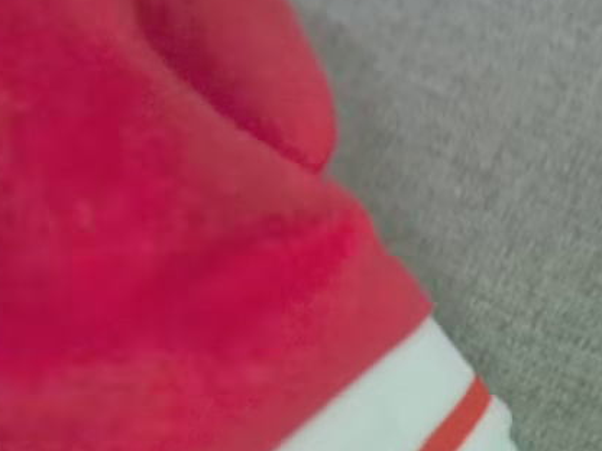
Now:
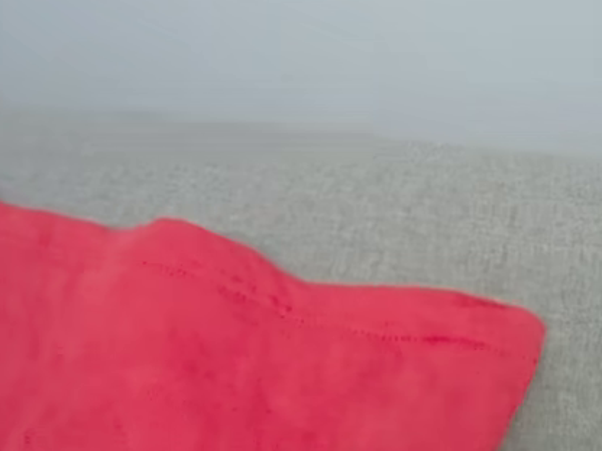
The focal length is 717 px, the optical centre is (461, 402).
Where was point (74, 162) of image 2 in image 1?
out of view
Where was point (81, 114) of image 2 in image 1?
out of view
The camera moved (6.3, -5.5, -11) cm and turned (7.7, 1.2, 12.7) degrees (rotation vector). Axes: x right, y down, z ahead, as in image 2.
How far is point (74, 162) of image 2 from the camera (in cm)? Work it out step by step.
In image 1: out of view, so can't triangulate
Depth by eye: about 28.0 cm
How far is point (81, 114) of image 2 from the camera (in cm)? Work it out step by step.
In image 1: out of view, so can't triangulate
Depth by eye: about 29.5 cm
